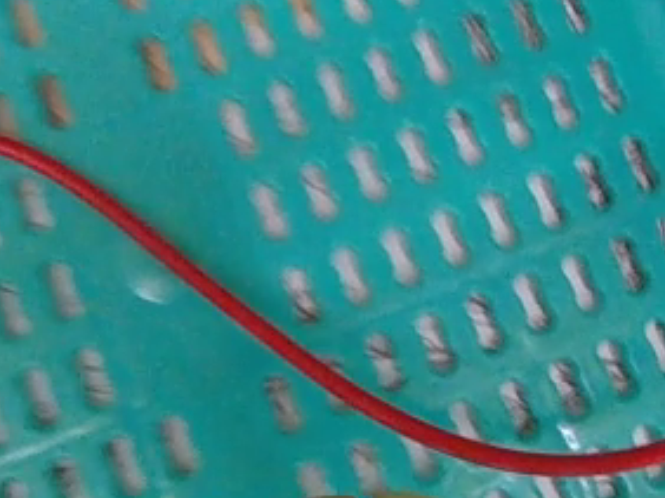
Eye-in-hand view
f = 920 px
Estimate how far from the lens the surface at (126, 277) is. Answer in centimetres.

The z-distance from the camera to the surface at (126, 277) is 15.4 cm.

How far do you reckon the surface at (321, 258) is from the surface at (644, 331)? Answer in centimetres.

Going straight from the surface at (321, 258) to the surface at (644, 331) covers 5.6 cm.

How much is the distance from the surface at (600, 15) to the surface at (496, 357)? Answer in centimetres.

The 3D distance between the surface at (600, 15) and the surface at (496, 357) comes to 6.2 cm.

